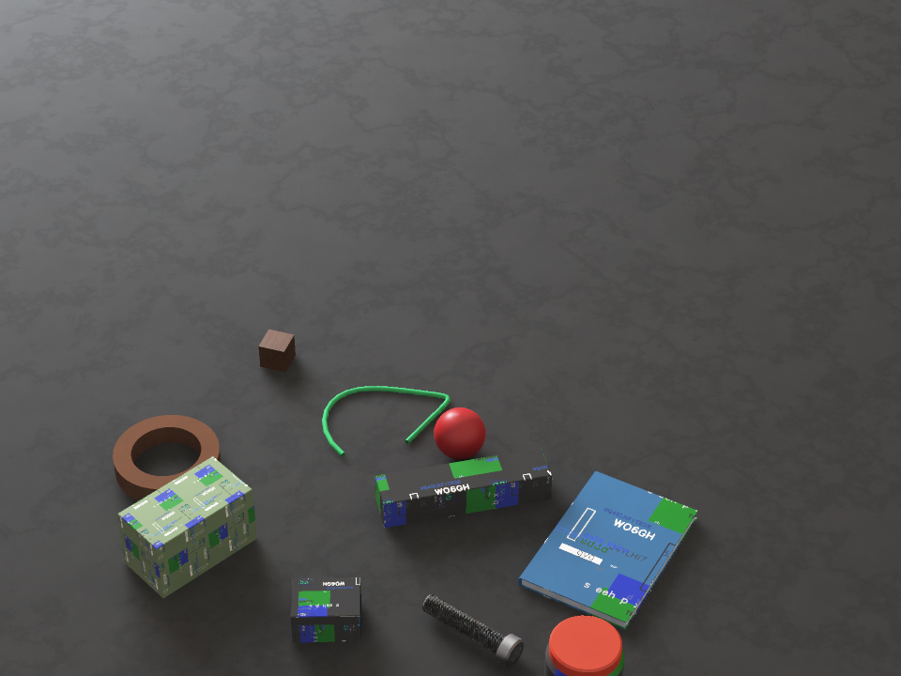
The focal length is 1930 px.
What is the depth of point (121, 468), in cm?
207.3
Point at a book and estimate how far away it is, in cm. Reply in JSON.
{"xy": [608, 549], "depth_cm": 200.2}
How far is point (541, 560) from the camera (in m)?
1.990
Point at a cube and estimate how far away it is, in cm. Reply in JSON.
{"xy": [277, 350], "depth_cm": 220.7}
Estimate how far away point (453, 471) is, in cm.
205.2
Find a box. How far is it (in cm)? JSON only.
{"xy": [326, 609], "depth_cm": 190.3}
